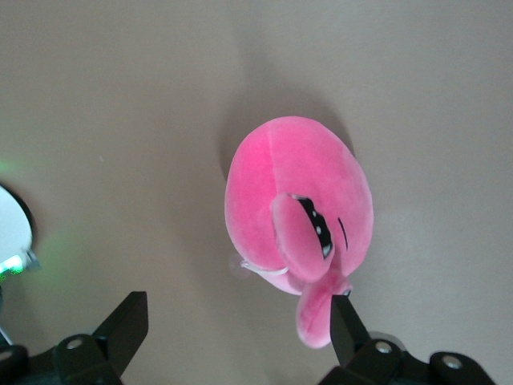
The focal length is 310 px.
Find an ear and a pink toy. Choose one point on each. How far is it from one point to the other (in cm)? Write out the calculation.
Ear: pixel (305, 245), depth ≈ 19.8 cm
Pink toy: pixel (298, 200), depth ≈ 21.0 cm
Difference in the image plane ≈ 2.8 cm
Depth difference = 21.0 - 19.8 = 1.2 cm
Distance = √(difference in the image plane² + depth difference²) = √(2.8² + 1.2²) = 3.0 cm
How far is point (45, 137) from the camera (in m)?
0.420
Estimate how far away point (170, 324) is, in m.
0.516
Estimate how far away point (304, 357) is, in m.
0.486
